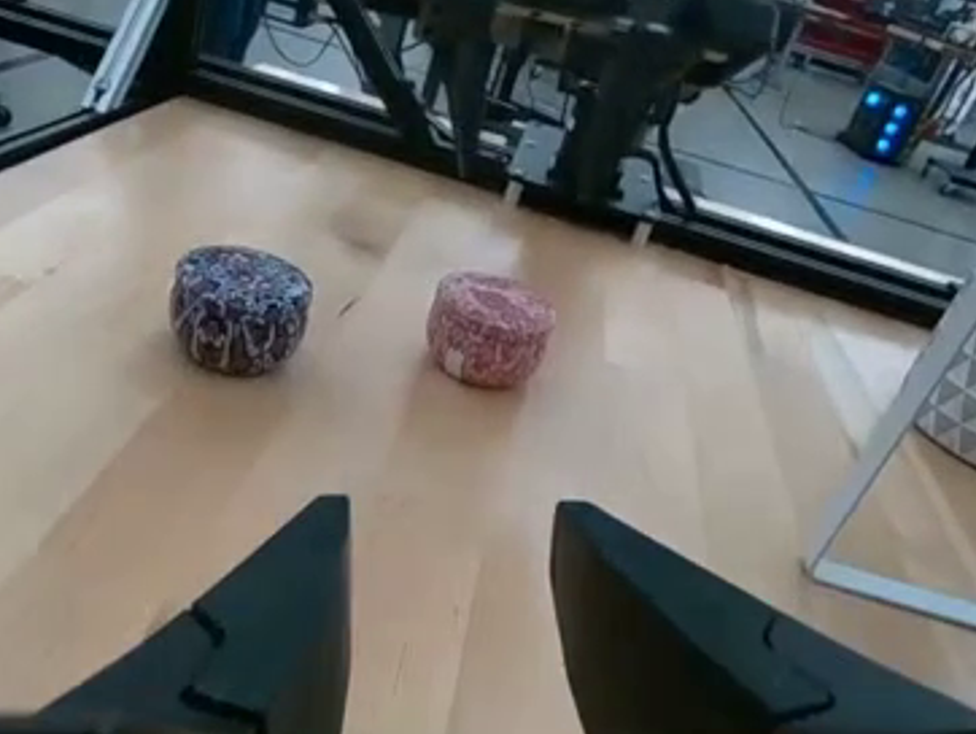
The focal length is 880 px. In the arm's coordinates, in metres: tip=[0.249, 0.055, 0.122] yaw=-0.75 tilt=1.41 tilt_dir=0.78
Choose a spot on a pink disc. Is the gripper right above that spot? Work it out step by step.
Pink disc: at (494, 317)
Going straight down, the gripper lands: below the picture
Gap right in the picture ~ 0.068 m
Gap up in the picture ~ 0.295 m
Picture right, in the arm's axes = (cos(yaw), sin(yaw)) = (cos(-0.75), sin(-0.75)) = (0.732, -0.682)
Picture up, in the arm's axes = (-sin(yaw), cos(yaw)) = (0.682, 0.732)
Move = gap right * picture right + gap up * picture up = 0.068 * (0.732, -0.682) + 0.295 * (0.682, 0.732) = (0.251, 0.170) m
Goal = tip + move = (0.249, 0.055) + (0.251, 0.170) = (0.500, 0.225) m
Distance to move = sqrt(0.251**2 + 0.170**2) = 0.303 m
Lined up (within 0.02 m)? 0.303 >= 0.02, so no
